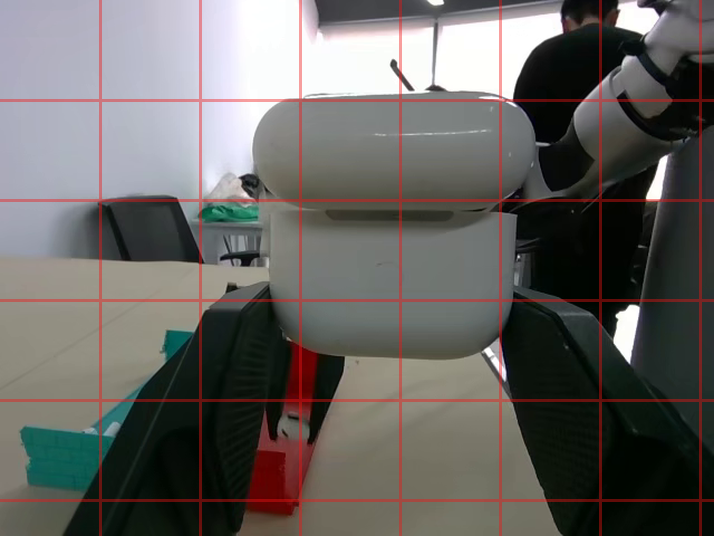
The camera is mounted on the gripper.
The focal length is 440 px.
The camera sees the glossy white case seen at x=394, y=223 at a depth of 8.4 centimeters.
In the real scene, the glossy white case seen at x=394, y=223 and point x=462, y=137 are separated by 2.0 centimeters, point to point.
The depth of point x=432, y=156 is 7.2 centimeters.
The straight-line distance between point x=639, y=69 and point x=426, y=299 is 29.3 centimeters.
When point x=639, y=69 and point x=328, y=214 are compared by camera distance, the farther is point x=639, y=69.
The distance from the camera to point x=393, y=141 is 7.2 centimeters.
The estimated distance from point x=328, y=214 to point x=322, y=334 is 2.3 centimeters.
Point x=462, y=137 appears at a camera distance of 7.2 centimeters.
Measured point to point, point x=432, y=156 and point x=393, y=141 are 0.7 centimeters apart.
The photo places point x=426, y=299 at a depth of 8.4 centimeters.
